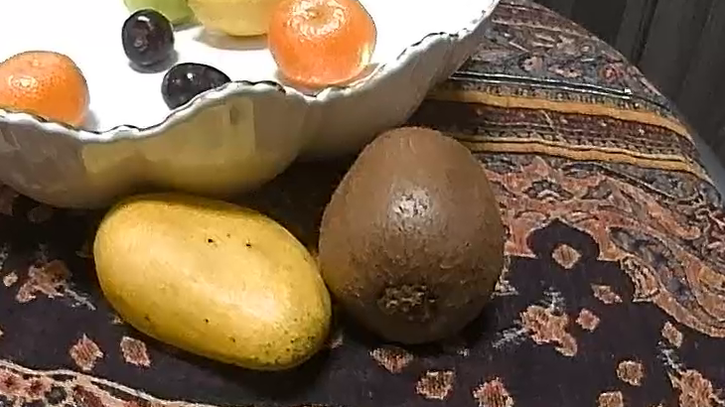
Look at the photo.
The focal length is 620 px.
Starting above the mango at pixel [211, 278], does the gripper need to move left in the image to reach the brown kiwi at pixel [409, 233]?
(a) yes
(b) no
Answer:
b
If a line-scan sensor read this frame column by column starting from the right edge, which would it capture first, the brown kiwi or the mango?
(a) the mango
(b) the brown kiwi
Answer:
b
